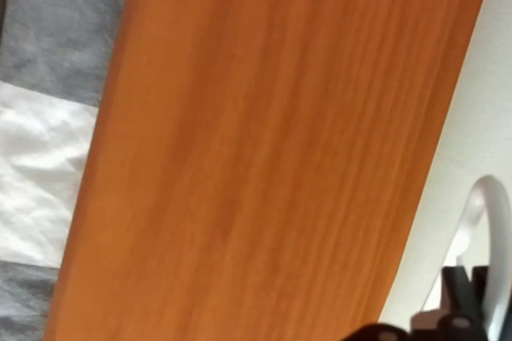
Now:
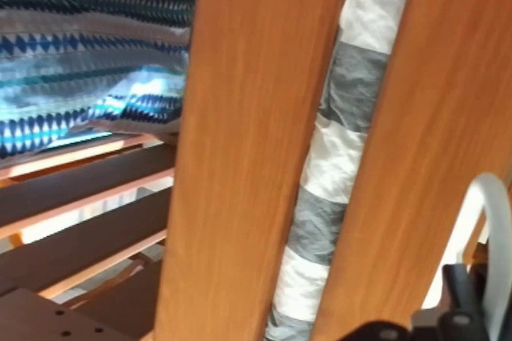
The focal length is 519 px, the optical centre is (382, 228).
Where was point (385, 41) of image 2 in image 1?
[49, 249]
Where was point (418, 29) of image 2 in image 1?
[107, 234]
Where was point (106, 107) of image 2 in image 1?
out of view
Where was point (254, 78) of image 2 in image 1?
out of view
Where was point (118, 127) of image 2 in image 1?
out of view
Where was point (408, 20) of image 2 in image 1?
[84, 218]
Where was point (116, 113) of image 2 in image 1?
out of view
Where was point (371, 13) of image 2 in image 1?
[13, 198]
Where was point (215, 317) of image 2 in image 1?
out of view
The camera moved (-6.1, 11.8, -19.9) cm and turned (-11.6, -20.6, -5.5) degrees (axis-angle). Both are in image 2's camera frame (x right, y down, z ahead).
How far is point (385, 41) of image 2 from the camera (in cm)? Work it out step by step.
Same point in image 1: (49, 249)
Lens distortion: small
With the camera's turn undone = (49, 249) rotated by (11.6, 20.6, 5.5) degrees = (272, 127)
Parallax in x = 272 - 385 = -113 px
Pixels from centre = 272 - 382 = -110 px
Depth = (focal length * move right - pixels from centre * move ahead) / parallax = (519 * (-6.1) - (-110) * (-19.9)) / (-113) = (-3165.9 - 2189) / (-113) = -5354.9 / (-113) = 47.4 cm
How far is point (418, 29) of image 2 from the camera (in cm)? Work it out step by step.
Same point in image 1: (107, 234)
Lens distortion: small
With the camera's turn undone = (107, 234) rotated by (11.6, 20.6, 5.5) degrees = (318, 116)
Parallax in x = 318 - 418 = -100 px
Pixels from centre = 318 - 382 = -64 px
Depth = (focal length * move right - pixels from centre * move ahead) / parallax = (519 * (-6.1) - (-64) * (-19.9)) / (-100) = (-3165.9 - 1273.6) / (-100) = -4439.5 / (-100) = 44.4 cm
